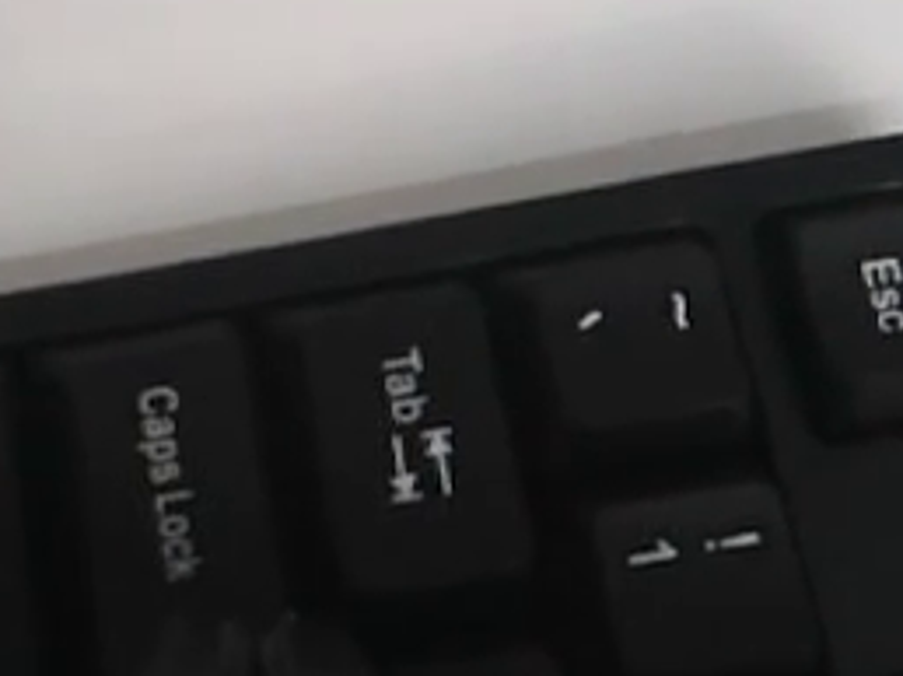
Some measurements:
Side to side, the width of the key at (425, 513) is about 15 mm.
